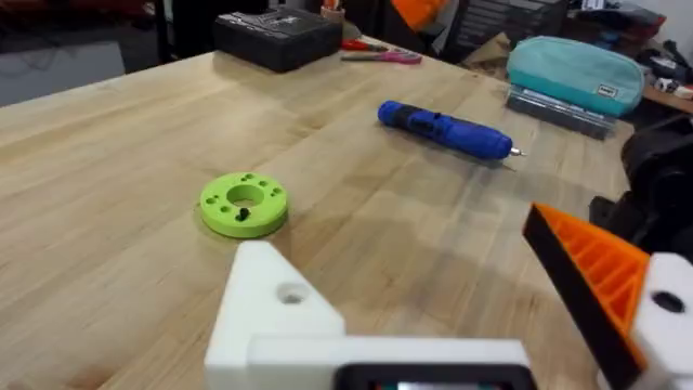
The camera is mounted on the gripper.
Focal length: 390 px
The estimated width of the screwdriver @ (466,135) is 4.4 cm.
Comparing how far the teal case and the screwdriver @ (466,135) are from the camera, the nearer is the screwdriver.
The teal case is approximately 11.2 cm in width.
